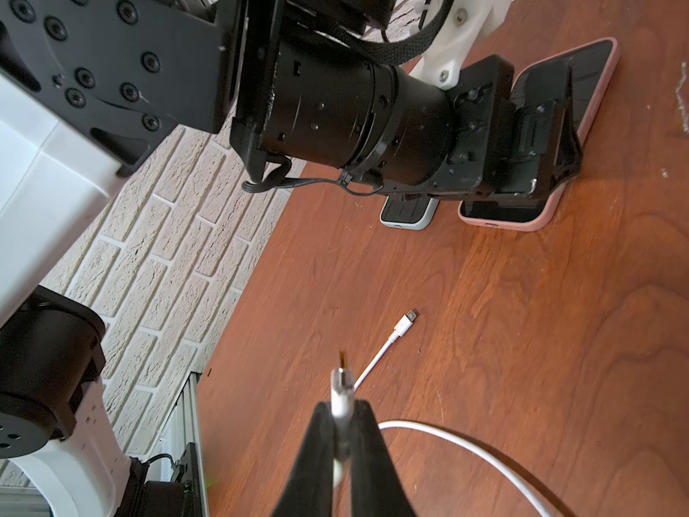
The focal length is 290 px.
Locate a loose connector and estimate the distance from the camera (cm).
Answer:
[409, 319], 25.9 cm

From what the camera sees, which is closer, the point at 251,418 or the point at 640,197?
the point at 640,197

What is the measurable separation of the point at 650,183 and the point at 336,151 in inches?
7.31

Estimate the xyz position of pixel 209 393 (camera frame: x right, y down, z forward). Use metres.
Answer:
(-0.264, 0.246, 0.569)

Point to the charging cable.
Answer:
[474, 446]

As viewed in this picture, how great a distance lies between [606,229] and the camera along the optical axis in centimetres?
17.7

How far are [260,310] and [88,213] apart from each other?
42.6 centimetres

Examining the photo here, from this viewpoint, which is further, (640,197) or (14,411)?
(14,411)

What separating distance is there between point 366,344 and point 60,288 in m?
0.62

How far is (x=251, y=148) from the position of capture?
135 millimetres

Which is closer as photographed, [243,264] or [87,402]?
[87,402]

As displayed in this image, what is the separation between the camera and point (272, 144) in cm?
13.5

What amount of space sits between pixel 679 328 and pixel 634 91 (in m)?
0.15

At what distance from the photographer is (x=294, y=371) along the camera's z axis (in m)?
0.38

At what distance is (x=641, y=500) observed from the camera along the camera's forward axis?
0.417ft

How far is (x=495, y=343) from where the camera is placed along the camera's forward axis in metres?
0.20

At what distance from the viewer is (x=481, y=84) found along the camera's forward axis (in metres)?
0.15

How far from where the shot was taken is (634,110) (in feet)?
0.63

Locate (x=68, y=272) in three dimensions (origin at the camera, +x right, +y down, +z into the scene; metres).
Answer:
(-0.532, 0.024, 0.557)
